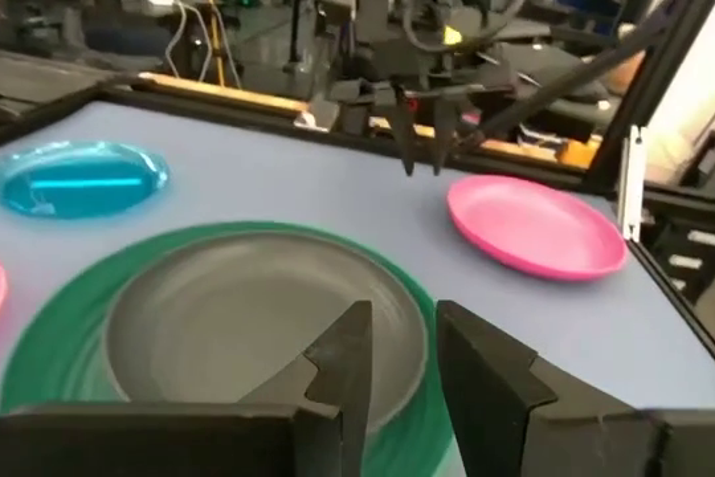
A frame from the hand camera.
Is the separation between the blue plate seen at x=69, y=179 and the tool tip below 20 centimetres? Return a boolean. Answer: False
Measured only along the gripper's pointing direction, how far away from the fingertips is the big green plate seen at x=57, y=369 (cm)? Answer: 8.8
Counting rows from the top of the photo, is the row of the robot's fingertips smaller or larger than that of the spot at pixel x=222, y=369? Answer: Smaller
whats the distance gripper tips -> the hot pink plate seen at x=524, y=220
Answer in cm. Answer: 44.5
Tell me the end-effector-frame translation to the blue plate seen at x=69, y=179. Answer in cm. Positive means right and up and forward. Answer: -30.3, -3.0, 32.0
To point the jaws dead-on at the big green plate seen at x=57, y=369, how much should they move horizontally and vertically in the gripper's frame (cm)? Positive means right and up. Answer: -17.0, -8.2
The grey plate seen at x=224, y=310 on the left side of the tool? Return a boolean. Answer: True
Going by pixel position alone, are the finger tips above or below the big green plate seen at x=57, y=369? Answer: Above
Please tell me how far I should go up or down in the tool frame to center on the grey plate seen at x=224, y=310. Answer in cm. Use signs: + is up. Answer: -8.5
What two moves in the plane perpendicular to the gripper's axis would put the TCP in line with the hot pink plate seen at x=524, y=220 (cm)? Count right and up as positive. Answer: 18.3, -9.5
